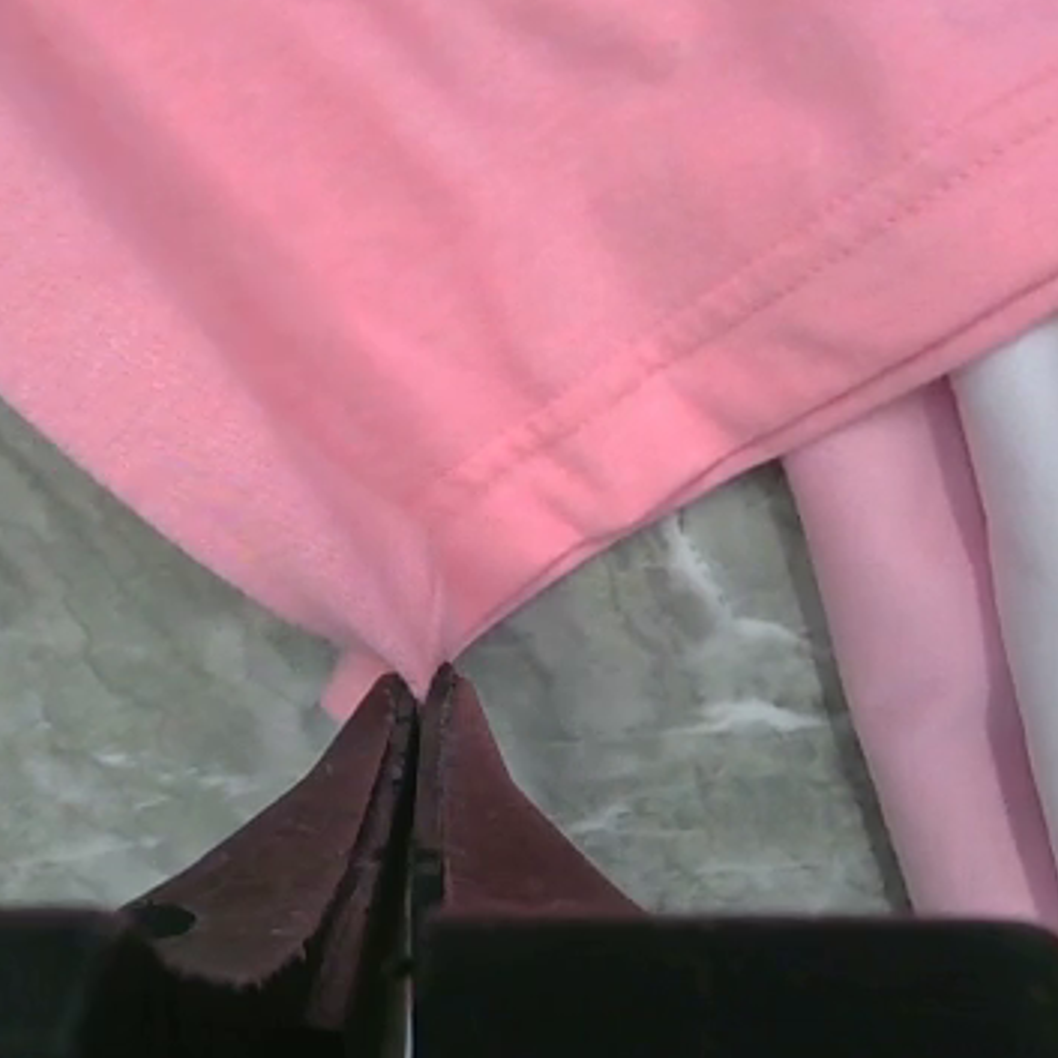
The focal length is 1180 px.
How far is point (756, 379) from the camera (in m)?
0.17
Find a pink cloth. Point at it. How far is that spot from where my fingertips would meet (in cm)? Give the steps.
Where the fingertips would meet: at (422, 704), depth ≈ 14.9 cm
Pink cloth: at (882, 490), depth ≈ 17.6 cm
Ahead = object depth - fingertip depth = 17.6 - 14.9 = 2.7 cm
Right of the fingertips ≈ 6.8 cm
Down from the fingertips ≈ -2.9 cm
Total distance = √(ahead² + right² + down²) = √(2.7² + 6.8² + (-2.9)²) = 7.9 cm
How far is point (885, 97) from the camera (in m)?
0.15
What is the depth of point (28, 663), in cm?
19.6
